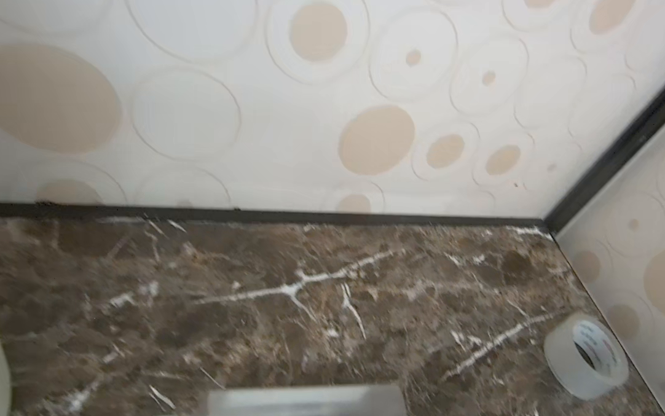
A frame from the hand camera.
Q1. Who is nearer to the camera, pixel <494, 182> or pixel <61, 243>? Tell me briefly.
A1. Of pixel <61, 243> and pixel <494, 182>, the one nearer the lens is pixel <61, 243>.

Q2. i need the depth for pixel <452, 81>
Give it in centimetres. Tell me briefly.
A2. The z-distance from the camera to pixel <452, 81> is 50.6 centimeters.

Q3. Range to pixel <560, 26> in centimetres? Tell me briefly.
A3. Pixel <560, 26> appears at a camera distance of 48.2 centimeters.

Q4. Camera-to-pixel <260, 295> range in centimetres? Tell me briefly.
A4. Relative to the camera, pixel <260, 295> sits at a depth of 45.6 centimeters.

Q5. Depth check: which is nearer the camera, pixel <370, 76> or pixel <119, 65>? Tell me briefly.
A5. Looking at pixel <370, 76> and pixel <119, 65>, the camera sits closer to pixel <119, 65>.

